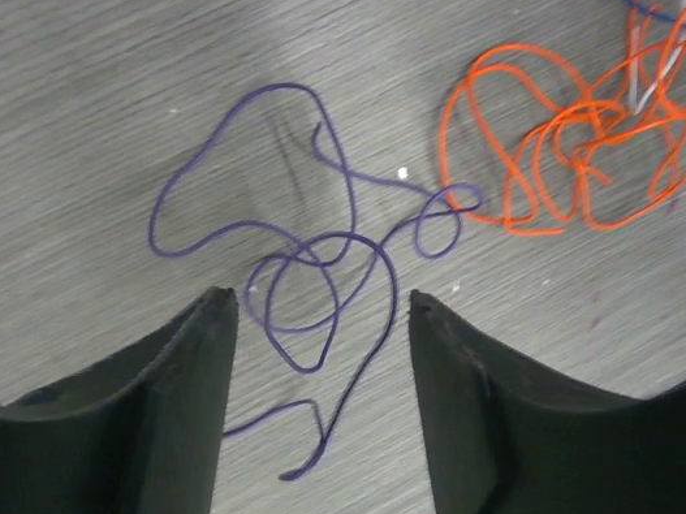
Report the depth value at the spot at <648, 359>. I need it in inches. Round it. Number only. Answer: 11
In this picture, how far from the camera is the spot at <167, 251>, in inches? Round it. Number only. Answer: 8
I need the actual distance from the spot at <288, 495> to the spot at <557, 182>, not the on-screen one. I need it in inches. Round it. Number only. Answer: 8
